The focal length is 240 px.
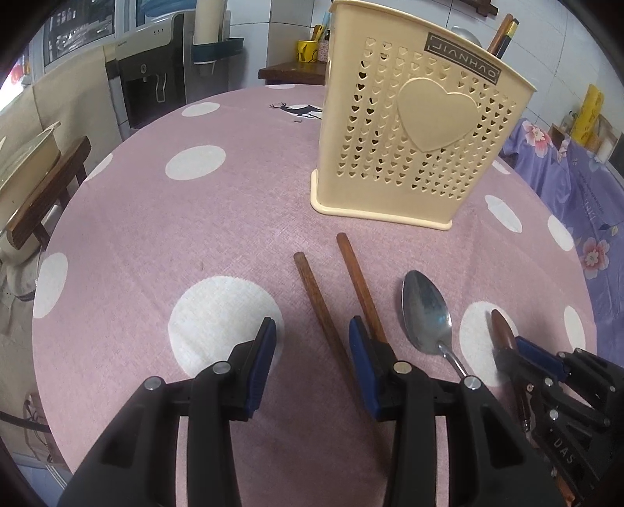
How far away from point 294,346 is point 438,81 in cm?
17.1

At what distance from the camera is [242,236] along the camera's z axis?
0.537 feet

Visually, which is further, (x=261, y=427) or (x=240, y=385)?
(x=261, y=427)

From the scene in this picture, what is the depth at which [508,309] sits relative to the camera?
0.152m

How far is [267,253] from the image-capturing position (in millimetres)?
158

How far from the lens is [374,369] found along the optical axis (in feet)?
0.256

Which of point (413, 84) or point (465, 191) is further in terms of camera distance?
point (465, 191)

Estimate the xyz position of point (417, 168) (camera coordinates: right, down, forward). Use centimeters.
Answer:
(7.3, -6.6, 14.6)

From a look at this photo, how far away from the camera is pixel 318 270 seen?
154 mm

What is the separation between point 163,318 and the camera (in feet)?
0.401

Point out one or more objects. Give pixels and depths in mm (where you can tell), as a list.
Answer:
- steel spoon (427, 312): 127 mm
- pink dotted table (194, 218): 170 mm
- wooden chair (42, 194)
- cream utensil holder (421, 148): 132 mm

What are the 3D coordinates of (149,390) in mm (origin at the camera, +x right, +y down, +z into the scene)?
(-56, 44, 58)

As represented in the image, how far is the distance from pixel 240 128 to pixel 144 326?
263 mm

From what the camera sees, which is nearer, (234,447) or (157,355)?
(234,447)

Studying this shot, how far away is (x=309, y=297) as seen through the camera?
0.141m

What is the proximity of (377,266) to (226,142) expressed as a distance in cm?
22.1

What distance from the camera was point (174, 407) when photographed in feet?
0.198

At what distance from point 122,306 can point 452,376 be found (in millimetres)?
219
